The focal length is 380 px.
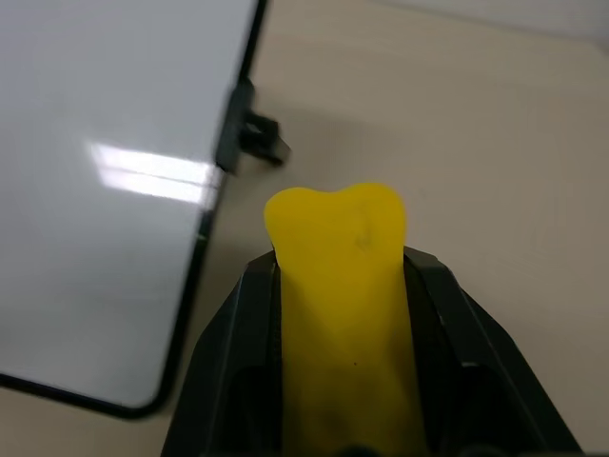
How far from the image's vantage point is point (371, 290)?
84mm

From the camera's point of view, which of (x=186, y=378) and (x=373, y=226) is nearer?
(x=186, y=378)

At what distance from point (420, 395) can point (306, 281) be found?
0.033m

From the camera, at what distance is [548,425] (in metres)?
0.055

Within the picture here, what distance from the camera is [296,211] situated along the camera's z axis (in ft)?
0.301

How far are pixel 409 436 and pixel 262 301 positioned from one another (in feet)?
0.125

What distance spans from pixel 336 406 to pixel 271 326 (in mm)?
21

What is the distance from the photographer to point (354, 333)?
8.0 centimetres

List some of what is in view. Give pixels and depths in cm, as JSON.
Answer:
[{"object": "yellow eraser", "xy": [343, 277], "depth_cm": 8.5}]

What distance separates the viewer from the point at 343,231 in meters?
0.089

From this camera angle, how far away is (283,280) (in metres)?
0.085

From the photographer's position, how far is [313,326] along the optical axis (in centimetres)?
8.1

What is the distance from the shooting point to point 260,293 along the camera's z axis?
0.246 ft

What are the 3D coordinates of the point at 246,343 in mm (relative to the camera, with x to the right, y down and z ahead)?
(-9, 19, 63)

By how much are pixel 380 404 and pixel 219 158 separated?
90 millimetres

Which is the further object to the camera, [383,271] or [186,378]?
[383,271]

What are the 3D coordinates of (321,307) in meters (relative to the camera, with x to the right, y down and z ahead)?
(0.005, 0.017, 0.082)
